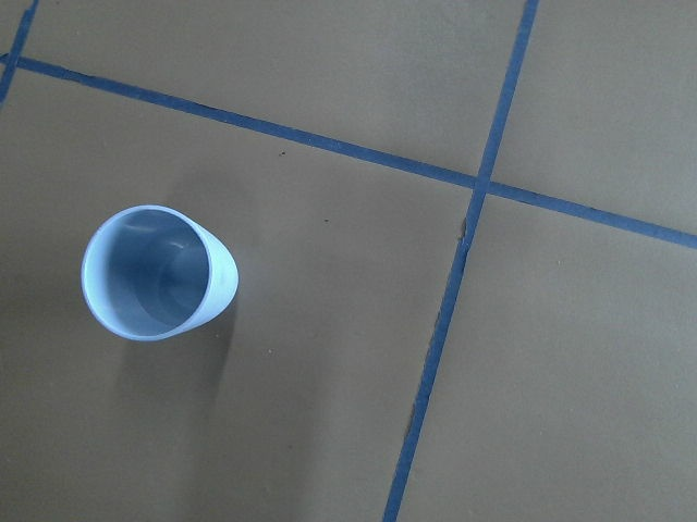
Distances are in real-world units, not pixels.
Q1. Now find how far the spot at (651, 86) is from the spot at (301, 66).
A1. approx 278 mm

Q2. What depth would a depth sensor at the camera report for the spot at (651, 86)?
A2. I'd say 396 mm.

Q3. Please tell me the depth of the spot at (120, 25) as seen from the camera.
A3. About 415 mm.

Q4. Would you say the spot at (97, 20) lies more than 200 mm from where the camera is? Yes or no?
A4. Yes.

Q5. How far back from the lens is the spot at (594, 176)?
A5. Close to 391 mm.

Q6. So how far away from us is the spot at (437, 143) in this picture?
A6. Depth: 398 mm.

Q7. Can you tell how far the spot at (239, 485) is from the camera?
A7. Roughly 382 mm.

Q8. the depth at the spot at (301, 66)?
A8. About 407 mm.

